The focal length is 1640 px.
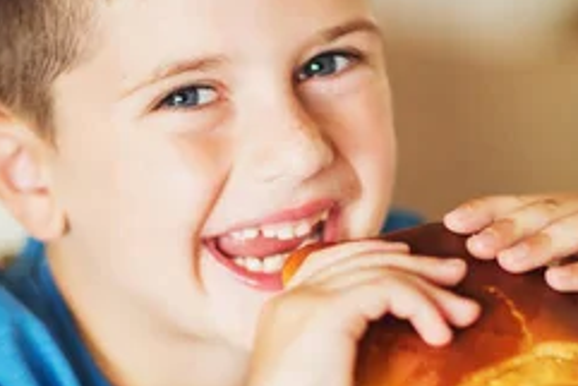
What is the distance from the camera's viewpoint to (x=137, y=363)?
1.01 m

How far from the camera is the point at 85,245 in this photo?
0.97 m

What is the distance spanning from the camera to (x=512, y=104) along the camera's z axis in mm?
3252

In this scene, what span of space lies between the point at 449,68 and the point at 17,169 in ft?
7.15

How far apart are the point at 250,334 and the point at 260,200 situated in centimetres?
9

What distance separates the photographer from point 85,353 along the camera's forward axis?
1.00 meters

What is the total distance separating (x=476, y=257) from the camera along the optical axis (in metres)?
0.81

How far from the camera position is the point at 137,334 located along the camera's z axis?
1002 millimetres

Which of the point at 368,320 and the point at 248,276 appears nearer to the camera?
the point at 368,320

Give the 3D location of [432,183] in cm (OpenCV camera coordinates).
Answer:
(25, -2, 289)

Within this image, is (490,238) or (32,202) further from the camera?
(32,202)

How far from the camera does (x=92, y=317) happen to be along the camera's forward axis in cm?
101

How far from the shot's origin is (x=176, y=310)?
937 millimetres

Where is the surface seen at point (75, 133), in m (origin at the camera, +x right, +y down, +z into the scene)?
(-0.12, -0.03, 0.93)

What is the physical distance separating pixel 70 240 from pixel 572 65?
8.91ft

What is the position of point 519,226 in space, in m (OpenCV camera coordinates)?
(0.12, 0.02, 0.84)

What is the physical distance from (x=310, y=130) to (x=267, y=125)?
0.02m

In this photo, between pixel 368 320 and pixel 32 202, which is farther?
pixel 32 202

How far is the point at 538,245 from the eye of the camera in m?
0.82

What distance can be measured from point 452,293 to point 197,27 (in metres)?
0.20

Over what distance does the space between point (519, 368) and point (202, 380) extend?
318 mm
